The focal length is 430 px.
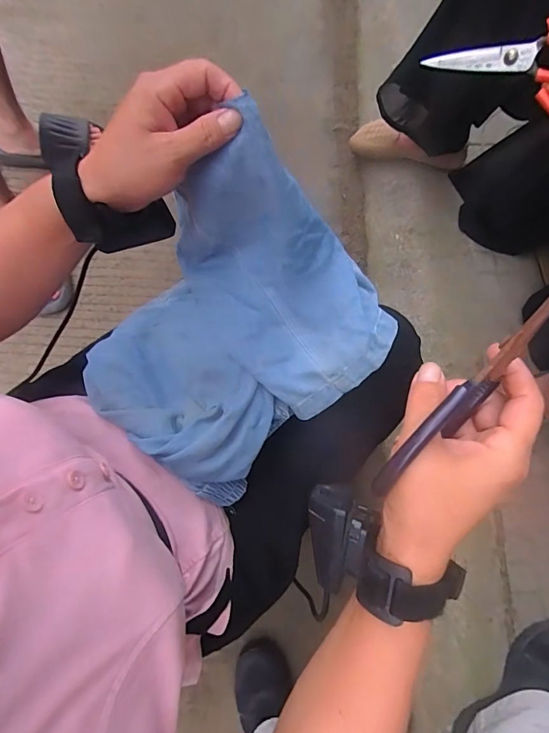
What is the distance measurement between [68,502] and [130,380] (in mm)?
187

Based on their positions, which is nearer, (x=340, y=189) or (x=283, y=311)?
(x=283, y=311)

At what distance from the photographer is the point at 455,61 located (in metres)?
0.44

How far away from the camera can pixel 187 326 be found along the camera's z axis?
433mm

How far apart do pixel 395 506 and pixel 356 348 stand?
0.19 m

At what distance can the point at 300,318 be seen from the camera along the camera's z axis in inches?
16.54

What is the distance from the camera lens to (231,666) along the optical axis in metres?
0.49

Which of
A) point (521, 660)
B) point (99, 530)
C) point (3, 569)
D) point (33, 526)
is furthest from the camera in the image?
point (521, 660)

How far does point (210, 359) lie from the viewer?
418mm

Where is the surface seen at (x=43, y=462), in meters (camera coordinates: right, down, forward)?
(-0.150, 0.062, 0.275)

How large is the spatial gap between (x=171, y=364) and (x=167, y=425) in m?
0.06

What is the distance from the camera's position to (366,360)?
41.1cm

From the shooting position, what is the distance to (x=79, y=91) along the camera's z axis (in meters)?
1.08

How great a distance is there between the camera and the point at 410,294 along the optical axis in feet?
2.90

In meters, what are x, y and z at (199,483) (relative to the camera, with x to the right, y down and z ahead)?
(-0.073, 0.114, 0.414)

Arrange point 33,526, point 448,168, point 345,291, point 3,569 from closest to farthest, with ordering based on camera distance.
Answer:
point 3,569
point 33,526
point 345,291
point 448,168

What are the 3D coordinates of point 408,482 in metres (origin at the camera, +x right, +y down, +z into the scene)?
(0.077, 0.067, 0.245)

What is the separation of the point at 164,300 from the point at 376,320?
8.81 inches

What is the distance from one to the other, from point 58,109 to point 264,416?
1.09 m

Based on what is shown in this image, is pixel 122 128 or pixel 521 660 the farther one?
pixel 521 660

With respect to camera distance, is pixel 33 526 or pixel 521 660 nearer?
pixel 33 526

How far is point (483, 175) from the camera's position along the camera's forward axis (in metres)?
0.88

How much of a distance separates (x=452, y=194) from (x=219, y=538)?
838 mm
